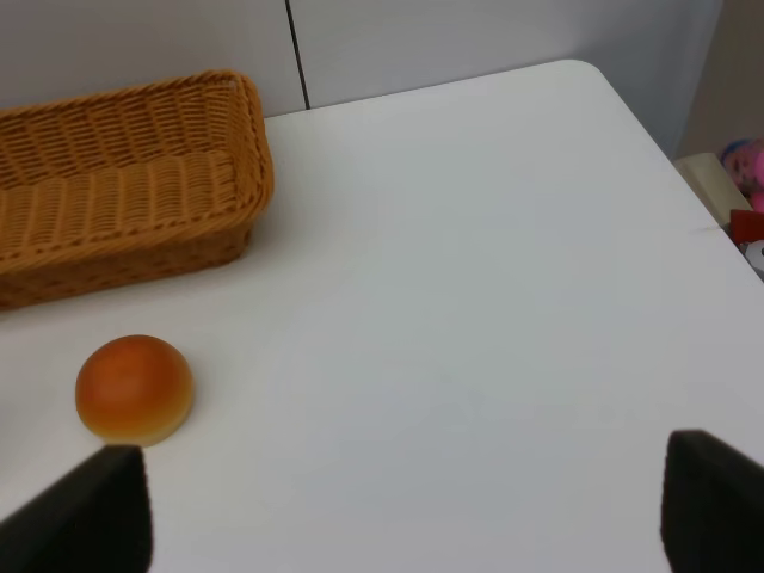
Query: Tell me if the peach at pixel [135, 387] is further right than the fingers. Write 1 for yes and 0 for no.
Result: 0
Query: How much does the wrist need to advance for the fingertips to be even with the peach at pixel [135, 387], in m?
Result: 0.265m forward.
